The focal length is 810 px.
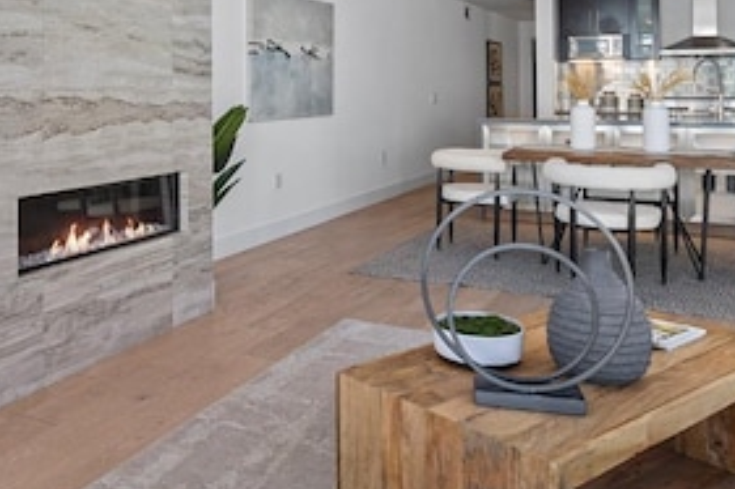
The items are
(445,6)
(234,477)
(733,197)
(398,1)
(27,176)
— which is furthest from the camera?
(445,6)

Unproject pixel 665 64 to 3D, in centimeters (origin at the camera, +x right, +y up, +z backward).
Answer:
(323, 204, -956)

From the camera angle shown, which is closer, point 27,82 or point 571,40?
point 27,82

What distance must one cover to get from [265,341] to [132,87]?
4.27 ft

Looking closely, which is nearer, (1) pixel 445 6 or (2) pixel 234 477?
(2) pixel 234 477

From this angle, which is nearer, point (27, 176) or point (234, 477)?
point (234, 477)

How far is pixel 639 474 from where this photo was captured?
2441mm

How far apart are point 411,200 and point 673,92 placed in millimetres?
3361

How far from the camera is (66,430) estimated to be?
2.73m

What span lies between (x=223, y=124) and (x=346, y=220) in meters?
2.60

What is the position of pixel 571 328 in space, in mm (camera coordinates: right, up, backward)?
(428, -172, -1926)

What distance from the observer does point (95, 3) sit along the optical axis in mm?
3174

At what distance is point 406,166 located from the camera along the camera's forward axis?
9.11m

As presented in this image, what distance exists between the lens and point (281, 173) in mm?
6354

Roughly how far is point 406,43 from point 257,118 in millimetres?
3440

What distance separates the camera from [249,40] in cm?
572

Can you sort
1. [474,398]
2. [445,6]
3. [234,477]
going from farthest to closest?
[445,6] → [234,477] → [474,398]

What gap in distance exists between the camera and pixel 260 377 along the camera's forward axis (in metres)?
3.28

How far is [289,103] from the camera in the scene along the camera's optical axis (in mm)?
6362

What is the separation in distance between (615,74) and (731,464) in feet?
25.8

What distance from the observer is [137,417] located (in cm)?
287

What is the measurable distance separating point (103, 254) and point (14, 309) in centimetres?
55

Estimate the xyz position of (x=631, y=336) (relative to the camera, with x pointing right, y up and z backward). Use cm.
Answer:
(55, -18, -192)
